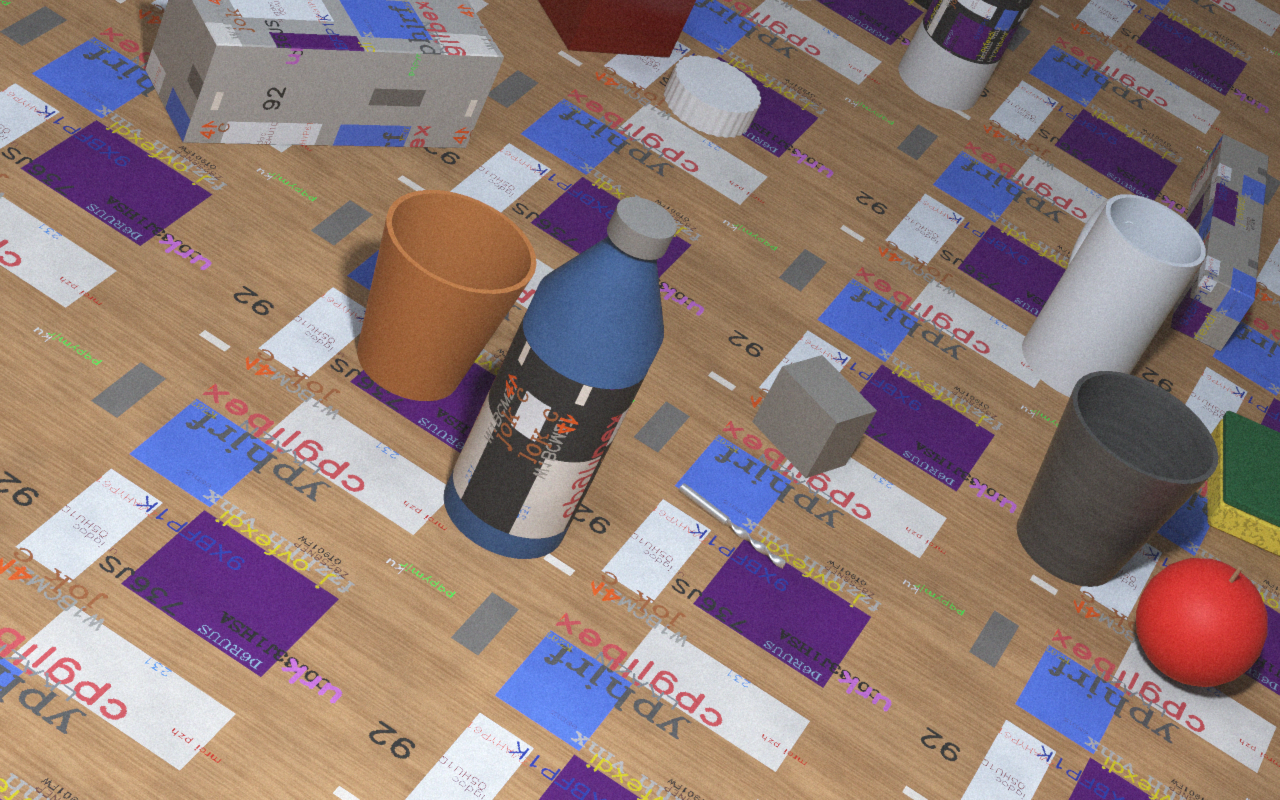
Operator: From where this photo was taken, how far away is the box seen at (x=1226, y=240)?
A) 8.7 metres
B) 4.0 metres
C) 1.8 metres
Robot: C
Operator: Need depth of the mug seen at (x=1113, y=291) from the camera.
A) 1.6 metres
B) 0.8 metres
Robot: A
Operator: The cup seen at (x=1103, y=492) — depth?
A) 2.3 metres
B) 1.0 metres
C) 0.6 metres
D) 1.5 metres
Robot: D
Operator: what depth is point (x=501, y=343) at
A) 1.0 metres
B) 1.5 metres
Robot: B
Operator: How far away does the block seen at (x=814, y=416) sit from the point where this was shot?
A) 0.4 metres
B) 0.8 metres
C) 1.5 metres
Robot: C
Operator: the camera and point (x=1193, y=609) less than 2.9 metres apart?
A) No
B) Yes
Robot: B
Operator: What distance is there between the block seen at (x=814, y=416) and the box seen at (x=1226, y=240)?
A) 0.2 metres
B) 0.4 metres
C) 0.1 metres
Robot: B
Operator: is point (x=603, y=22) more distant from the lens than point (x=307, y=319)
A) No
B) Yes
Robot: B
